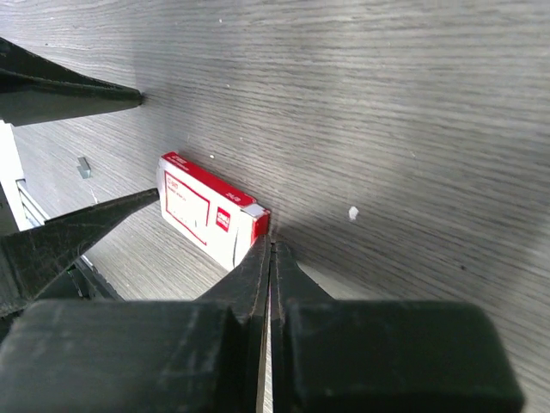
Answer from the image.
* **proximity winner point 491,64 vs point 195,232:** Point 491,64.
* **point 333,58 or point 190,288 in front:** Point 333,58.
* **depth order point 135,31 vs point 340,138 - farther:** Point 135,31.
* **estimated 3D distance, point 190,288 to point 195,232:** 2.7 inches.
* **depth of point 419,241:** 4.1 inches.
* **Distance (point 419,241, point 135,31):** 7.3 inches.
